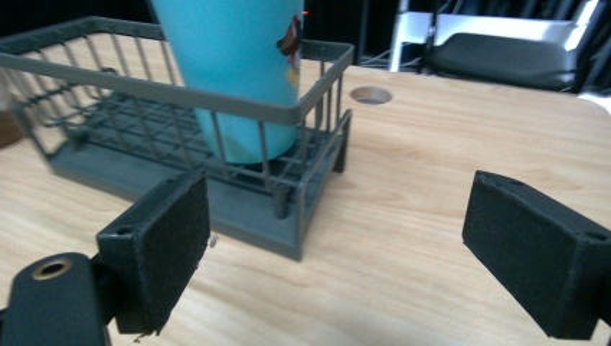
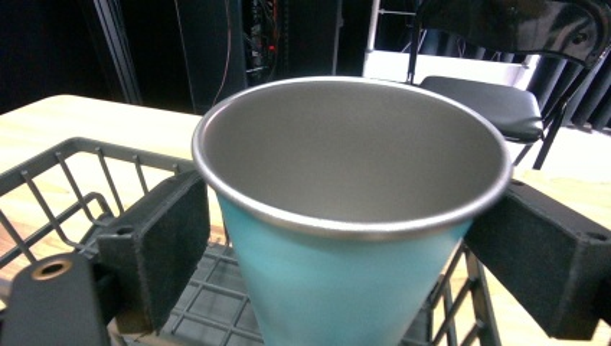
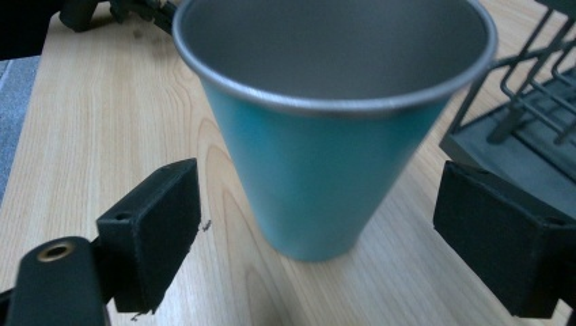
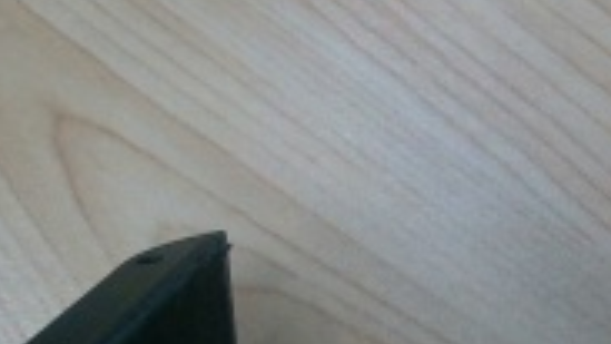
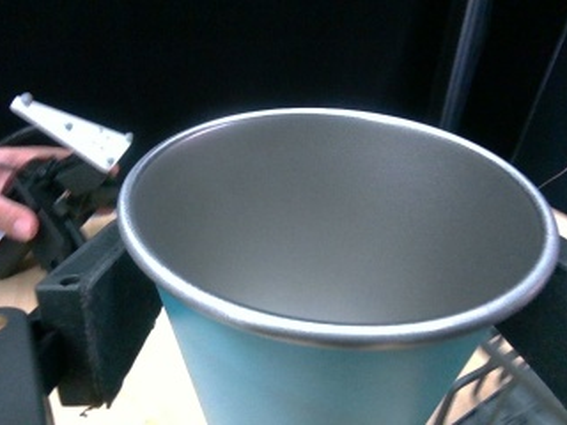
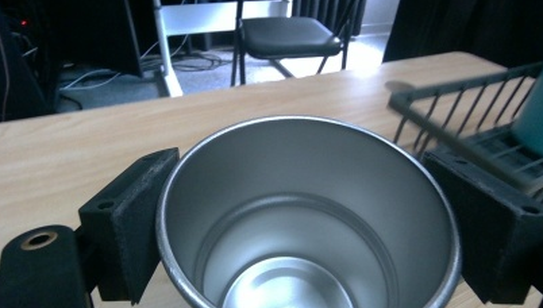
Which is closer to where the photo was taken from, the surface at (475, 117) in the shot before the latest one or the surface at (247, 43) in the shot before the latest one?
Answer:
the surface at (247, 43) in the shot before the latest one
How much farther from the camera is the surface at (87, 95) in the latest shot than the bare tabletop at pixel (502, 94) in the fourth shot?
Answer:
57.9 inches
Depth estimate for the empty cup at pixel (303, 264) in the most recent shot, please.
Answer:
around 4.5 inches
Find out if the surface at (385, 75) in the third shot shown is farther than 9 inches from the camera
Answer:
no
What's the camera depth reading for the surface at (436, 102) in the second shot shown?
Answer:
around 3.8 inches
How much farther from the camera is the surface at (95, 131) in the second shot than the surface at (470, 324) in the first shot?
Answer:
9.8 inches
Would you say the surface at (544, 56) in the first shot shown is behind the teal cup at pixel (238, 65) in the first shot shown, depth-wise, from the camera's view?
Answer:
yes
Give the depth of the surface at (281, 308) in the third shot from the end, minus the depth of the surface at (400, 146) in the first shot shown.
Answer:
-7.1 inches
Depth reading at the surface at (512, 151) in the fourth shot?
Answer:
around 4.6 inches
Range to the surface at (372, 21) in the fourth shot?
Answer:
around 5.4 inches
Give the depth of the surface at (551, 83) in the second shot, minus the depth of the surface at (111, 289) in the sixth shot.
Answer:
64.0 inches
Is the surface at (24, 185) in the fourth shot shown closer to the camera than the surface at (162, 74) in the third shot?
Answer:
yes
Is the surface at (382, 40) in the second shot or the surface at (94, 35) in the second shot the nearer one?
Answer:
the surface at (94, 35) in the second shot
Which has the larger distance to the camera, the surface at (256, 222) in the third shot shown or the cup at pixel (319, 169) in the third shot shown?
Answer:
the surface at (256, 222) in the third shot shown
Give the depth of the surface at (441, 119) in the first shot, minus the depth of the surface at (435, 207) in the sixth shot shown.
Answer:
9.7 inches
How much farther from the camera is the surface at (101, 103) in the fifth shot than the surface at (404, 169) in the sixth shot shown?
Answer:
33.6 inches
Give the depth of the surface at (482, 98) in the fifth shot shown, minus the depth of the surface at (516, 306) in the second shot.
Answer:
47.5 inches
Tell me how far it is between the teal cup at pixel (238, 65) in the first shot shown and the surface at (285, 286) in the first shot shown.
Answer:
around 4.8 inches
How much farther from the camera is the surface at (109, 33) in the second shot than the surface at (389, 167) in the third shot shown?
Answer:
45.4 inches
